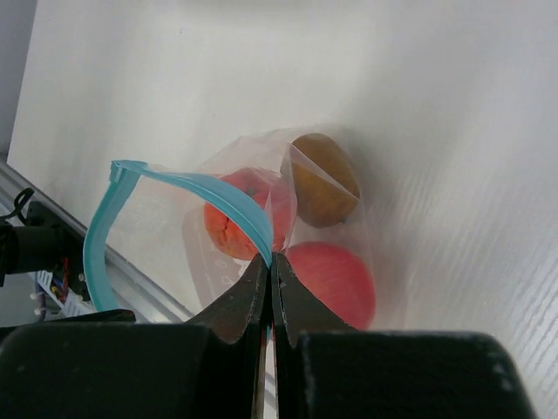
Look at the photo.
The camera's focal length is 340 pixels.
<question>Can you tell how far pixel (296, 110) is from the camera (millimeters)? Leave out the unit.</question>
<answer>296</answer>
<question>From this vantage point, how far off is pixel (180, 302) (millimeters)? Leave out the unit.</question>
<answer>368</answer>
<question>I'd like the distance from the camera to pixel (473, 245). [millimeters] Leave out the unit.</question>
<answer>225</answer>
